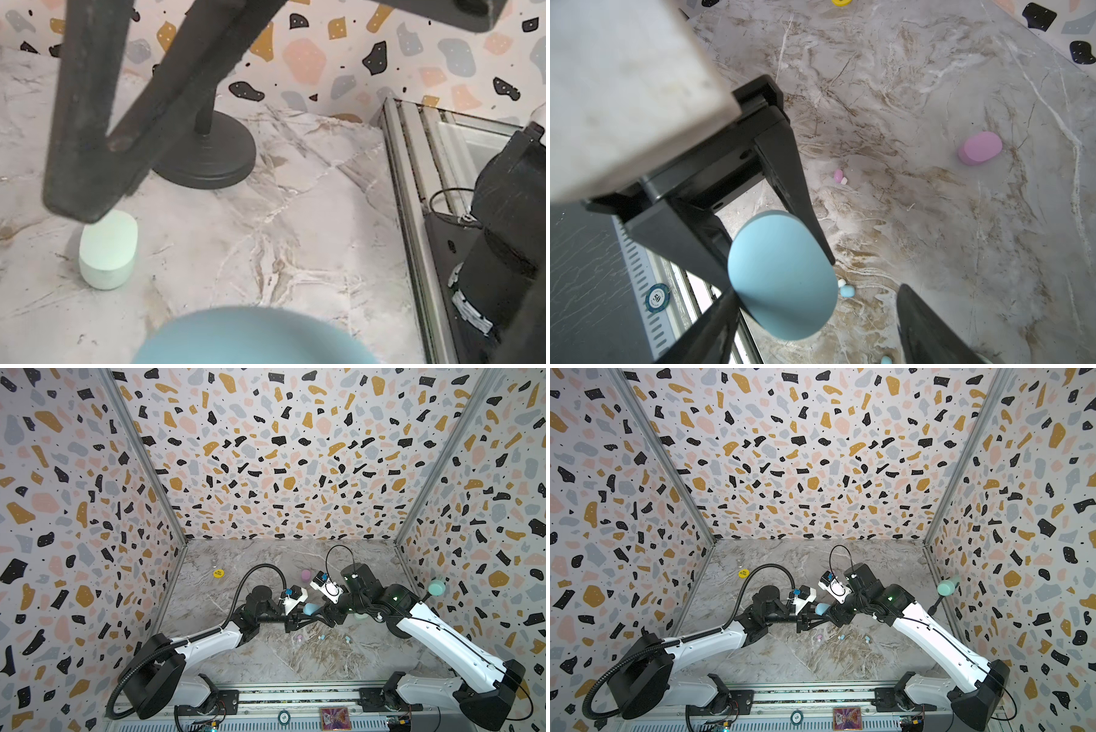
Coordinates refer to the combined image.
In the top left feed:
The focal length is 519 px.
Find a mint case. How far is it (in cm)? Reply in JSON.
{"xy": [109, 249], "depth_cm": 37.6}
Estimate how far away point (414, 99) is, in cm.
69.8
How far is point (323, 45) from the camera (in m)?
0.67
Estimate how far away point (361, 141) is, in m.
0.60
